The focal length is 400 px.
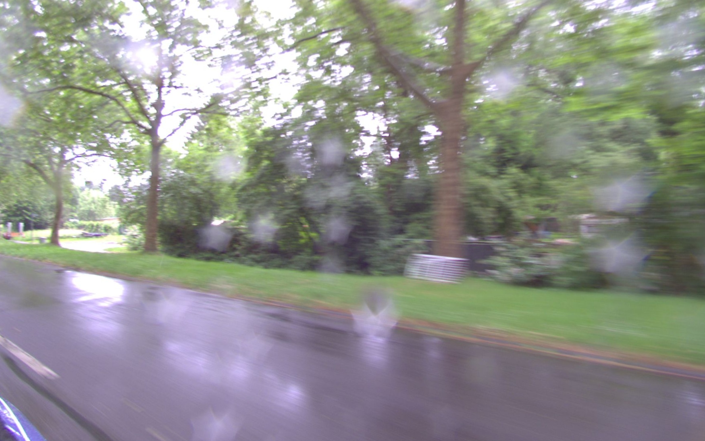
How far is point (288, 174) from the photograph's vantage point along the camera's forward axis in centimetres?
2037

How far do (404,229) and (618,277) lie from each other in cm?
1011

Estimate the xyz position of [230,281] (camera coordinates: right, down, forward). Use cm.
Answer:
(-274, 133, 890)

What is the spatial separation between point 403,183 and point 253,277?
528 inches

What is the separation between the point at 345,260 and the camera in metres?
18.1

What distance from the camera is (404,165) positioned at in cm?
1879

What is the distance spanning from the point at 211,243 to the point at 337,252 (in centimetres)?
1129

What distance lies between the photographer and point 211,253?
25.3m

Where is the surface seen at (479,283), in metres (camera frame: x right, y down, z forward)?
(2.66, 1.28, 8.60)

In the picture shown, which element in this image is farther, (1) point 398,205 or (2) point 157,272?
(1) point 398,205

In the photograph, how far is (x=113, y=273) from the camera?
38.8 feet

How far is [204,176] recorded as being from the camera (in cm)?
2414

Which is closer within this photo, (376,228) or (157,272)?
(157,272)

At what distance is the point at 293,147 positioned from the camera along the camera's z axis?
68.6ft

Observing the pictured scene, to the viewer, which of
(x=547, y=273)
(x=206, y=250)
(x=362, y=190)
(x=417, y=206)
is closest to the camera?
(x=547, y=273)

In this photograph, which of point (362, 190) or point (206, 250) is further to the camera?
point (206, 250)

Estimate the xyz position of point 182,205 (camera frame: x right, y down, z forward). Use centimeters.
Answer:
(-1093, -92, 2539)

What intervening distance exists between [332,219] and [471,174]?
918cm

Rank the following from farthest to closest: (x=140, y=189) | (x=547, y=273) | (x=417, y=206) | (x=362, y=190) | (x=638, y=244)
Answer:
(x=140, y=189), (x=417, y=206), (x=362, y=190), (x=547, y=273), (x=638, y=244)

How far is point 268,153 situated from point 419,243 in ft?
35.1

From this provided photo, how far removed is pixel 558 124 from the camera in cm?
2635

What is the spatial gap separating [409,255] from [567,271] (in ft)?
19.7

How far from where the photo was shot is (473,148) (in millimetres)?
30217
